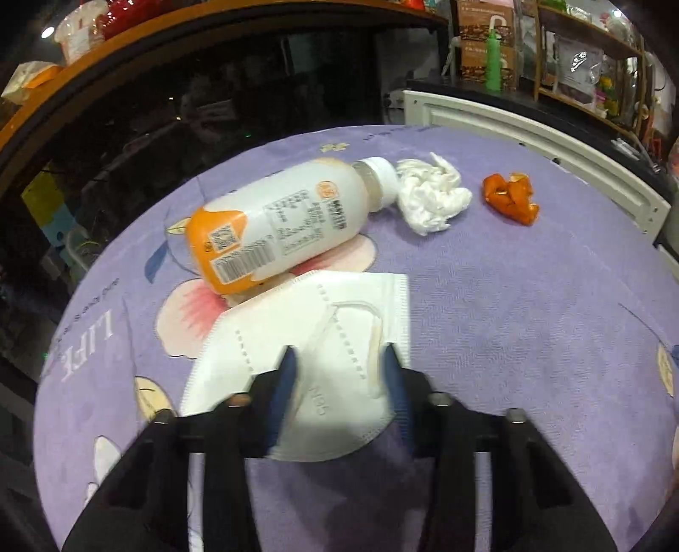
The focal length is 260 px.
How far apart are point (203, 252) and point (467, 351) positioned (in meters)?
0.148

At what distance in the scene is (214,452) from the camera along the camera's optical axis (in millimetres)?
53

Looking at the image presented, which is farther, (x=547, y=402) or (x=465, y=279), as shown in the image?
(x=465, y=279)

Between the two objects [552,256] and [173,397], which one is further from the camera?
[552,256]

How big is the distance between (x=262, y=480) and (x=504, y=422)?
0.347 ft

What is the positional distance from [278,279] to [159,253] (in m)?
0.154

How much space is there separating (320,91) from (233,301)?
4.389 feet

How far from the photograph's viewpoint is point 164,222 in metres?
0.257

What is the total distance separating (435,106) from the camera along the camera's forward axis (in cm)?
53.2

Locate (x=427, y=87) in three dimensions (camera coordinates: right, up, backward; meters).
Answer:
(0.230, 0.524, -0.515)

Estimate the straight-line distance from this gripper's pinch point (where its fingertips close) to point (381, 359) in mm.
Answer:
22

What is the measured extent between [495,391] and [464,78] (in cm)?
93.7

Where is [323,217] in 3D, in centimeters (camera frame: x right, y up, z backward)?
(-1.0, 3.8, -14.4)

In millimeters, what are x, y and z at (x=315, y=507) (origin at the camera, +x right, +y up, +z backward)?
(-11, -98, -84)

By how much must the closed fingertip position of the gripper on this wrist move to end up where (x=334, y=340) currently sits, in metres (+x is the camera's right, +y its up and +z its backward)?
(-0.003, 0.005, -0.007)

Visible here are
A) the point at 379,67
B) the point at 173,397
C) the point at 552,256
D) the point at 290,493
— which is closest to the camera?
the point at 290,493

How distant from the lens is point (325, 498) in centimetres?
8.7

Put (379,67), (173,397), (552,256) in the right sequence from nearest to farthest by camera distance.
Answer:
(173,397) < (552,256) < (379,67)

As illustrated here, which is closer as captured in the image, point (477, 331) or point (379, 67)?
point (477, 331)

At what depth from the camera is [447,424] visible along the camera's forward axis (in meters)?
0.064

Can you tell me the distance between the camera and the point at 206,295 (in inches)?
6.77

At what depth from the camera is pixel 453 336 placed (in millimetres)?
128

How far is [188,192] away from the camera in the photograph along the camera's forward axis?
0.296 metres

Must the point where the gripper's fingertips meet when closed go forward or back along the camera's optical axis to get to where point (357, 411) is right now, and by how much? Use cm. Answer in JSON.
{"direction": "back", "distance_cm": 1.9}

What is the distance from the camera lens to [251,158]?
0.324 metres

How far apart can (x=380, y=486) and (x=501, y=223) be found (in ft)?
0.647

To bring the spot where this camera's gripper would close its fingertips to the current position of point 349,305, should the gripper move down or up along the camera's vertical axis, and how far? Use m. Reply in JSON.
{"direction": "up", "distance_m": 0.023}
